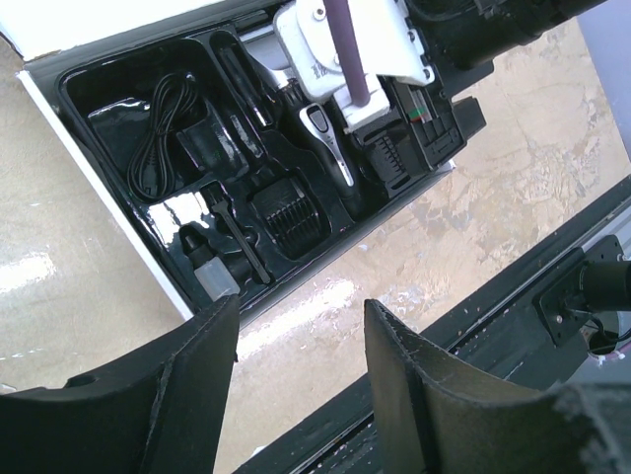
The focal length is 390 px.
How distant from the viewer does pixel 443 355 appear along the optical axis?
9.1cm

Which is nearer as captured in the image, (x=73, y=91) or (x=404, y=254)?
(x=73, y=91)

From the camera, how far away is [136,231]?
9.60 inches

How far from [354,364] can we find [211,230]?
19.1 cm

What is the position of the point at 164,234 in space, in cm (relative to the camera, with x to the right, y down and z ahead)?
(-10.5, -0.4, 25.6)

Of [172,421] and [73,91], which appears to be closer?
[172,421]

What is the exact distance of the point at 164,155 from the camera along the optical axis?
0.290m

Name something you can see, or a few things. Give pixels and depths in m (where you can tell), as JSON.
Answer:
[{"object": "black rail", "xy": [513, 296], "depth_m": 0.464}, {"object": "coiled black cord", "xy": [158, 133]}, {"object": "thin black brush", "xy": [245, 246], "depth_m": 0.278}, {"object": "clipper", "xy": [330, 148], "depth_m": 0.322}]

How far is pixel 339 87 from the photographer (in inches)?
6.71

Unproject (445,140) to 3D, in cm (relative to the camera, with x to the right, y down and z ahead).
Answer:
(7.4, -6.0, 23.0)

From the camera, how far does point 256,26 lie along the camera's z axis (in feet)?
1.042

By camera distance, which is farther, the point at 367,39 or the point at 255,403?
the point at 255,403

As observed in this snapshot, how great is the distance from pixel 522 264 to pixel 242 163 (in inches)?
14.53

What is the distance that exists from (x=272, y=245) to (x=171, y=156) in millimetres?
104

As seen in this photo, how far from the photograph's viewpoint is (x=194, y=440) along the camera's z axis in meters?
0.094

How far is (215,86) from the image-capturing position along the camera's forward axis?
29.5 cm

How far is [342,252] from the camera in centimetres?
30.7

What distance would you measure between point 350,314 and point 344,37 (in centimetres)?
26.6
